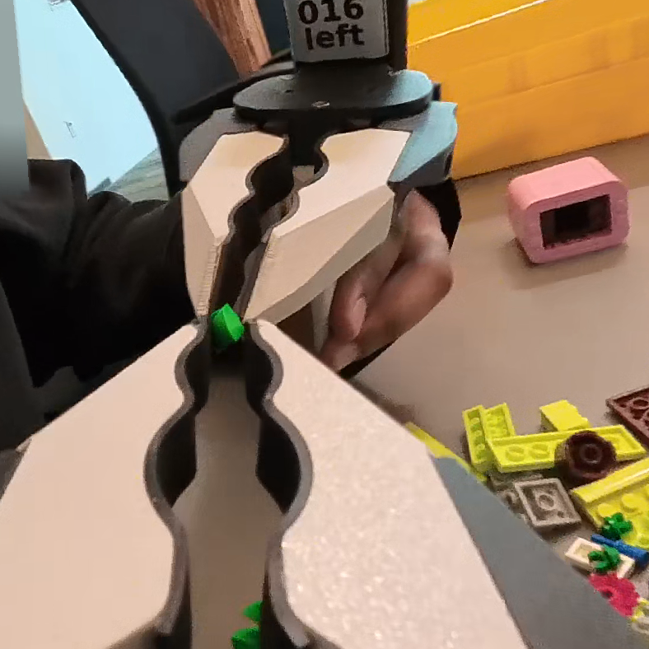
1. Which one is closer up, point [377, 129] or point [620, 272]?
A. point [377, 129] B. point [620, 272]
A. point [377, 129]
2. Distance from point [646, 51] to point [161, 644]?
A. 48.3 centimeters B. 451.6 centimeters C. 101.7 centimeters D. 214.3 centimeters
A. 48.3 centimeters
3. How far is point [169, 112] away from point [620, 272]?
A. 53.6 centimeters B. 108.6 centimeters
B. 108.6 centimeters
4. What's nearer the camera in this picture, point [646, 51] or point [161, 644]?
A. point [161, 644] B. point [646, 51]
A. point [161, 644]
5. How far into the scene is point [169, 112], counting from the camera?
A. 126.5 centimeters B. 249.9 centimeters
A. 126.5 centimeters
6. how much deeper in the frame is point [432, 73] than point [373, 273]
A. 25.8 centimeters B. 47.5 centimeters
A. 25.8 centimeters
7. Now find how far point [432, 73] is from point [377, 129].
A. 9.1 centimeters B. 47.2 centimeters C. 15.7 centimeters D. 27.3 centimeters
D. 27.3 centimeters
